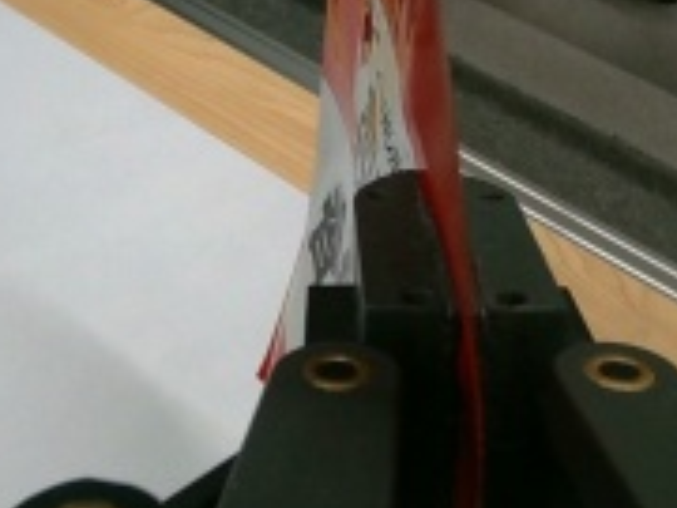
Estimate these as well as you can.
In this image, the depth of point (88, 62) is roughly 49.4 centimeters.
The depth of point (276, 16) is 157.1 centimeters.
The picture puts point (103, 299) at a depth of 39.1 centimeters.
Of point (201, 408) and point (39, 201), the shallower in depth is point (201, 408).
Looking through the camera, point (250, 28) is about 153.1 centimeters away.
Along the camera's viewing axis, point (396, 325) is 8.1 centimeters out.
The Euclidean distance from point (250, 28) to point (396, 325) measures 152.5 centimeters.
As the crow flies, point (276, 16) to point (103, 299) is 127.6 centimeters.
